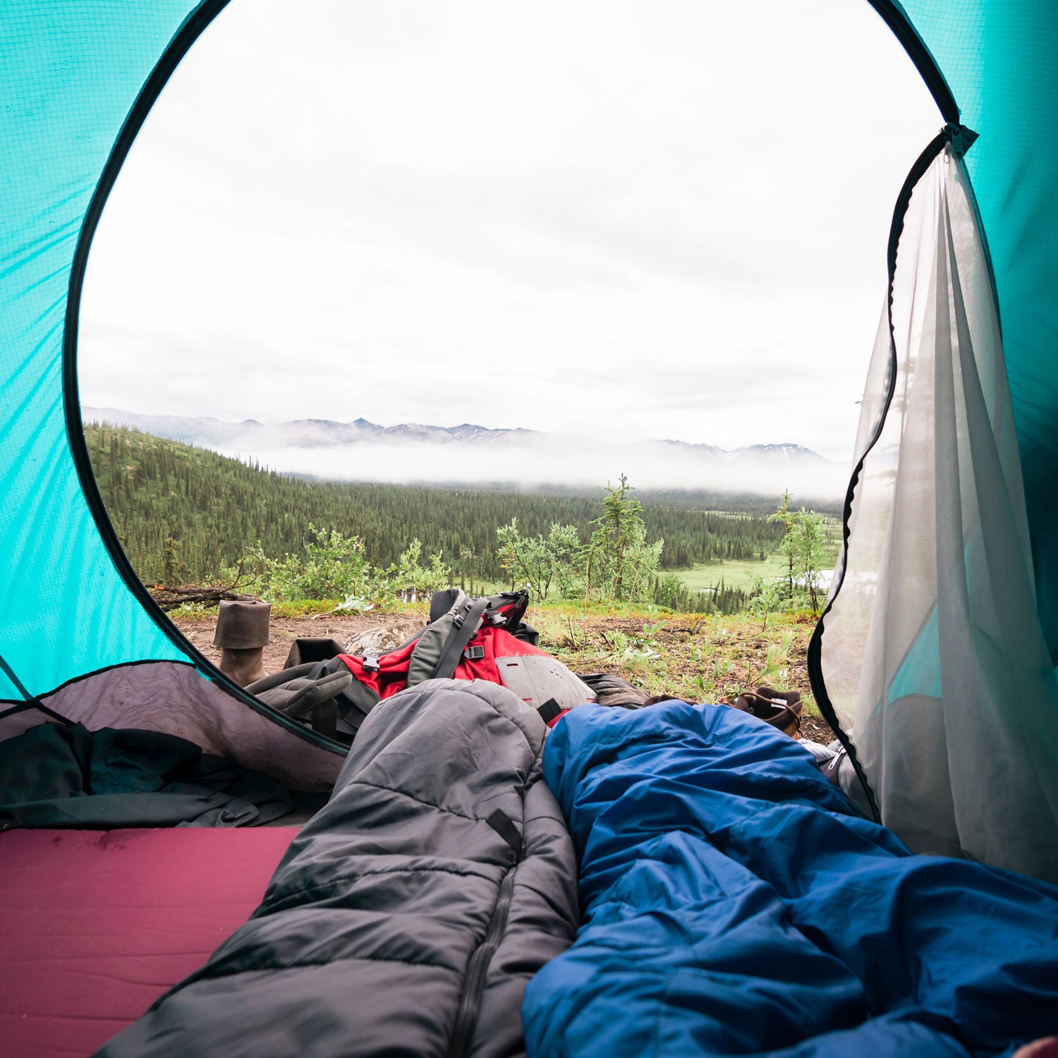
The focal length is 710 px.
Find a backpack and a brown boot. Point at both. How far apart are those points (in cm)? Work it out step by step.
Backpack: pixel (424, 658), depth ≈ 142.8 cm
Brown boot: pixel (242, 639), depth ≈ 160.9 cm
Gap in the image plane ≈ 44.1 cm
Depth gap = 160.9 - 142.8 = 18.1 cm
Straight-line distance = sqrt(gap in the image plane^2 + depth gap^2) = sqrt(44.1^2 + 18.1^2) = 47.7 cm
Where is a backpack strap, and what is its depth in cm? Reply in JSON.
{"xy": [459, 639], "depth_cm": 146.2}
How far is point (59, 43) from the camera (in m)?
1.083
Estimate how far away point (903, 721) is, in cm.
92.9
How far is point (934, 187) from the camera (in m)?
0.948
